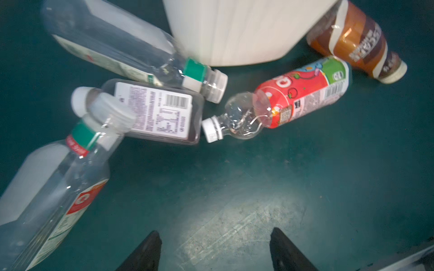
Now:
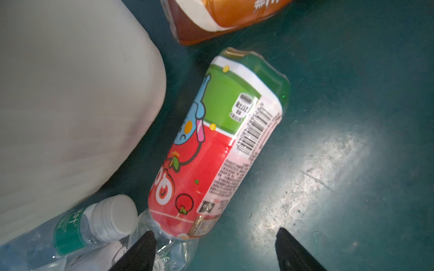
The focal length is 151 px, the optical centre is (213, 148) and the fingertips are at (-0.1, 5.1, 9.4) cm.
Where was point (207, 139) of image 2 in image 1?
[319, 76]
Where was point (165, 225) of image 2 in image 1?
[275, 96]
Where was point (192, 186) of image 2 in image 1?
[300, 89]
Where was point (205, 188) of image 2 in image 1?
[305, 93]
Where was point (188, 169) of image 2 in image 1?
[303, 81]
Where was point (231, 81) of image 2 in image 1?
[339, 64]
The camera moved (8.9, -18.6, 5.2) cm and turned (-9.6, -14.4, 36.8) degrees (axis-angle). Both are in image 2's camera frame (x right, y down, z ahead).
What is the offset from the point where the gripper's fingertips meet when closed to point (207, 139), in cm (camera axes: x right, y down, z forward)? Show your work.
Match in image 1: (319, 76)
Lens distortion: small
With the camera's turn undone = (319, 76) rotated by (9.6, 14.4, -36.8) degrees = (303, -63)
Disparity in y = -63 - 139 = -202 px
Pixels from centre = -63 - 148 = -211 px
Depth = (focal length · move down - pixels from centre · move ahead) / disparity = (151 · (-18.6) - (-211) · 5.2) / (-202) = (-2808.6 - (-1097.2)) / (-202) = -1711.4 / (-202) = 8.5 cm
Right of the camera = (x - centre x) · depth / focal length = (207 - 213) · 8.5 / 151 = -0.3 cm
Down from the camera = (y - centre y) · depth / focal length = (139 - 148) · 8.5 / 151 = -0.5 cm
Offset = (right, down, depth) - fingertips = (-0.3, -0.5, 8.5) - (-0.1, 5.1, 9.4) = (-0.2, -5.6, -0.9) cm
Would closing now pinch that exact spot? no
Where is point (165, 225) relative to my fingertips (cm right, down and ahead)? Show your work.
Match in image 1: (275, 96)
Lens distortion: small
With the camera's turn undone = (275, 96) rotated by (9.6, 14.4, -36.8) degrees = (266, 11)
Disparity in y = 11 - 225 = -214 px
Pixels from centre = 11 - 148 = -137 px
Depth = (focal length · move down - pixels from centre · move ahead) / disparity = (151 · (-18.6) - (-137) · 5.2) / (-214) = (-2808.6 - (-712.4)) / (-214) = -2096.2 / (-214) = 9.8 cm
Right of the camera ≈ -3.2 cm
Down from the camera ≈ 4.7 cm
Offset = (right, down, depth) - fingertips = (-3.2, 4.7, 9.8) - (-0.1, 5.1, 9.4) = (-3.1, -0.4, 0.4) cm
Would closing now pinch that exact spot? maybe
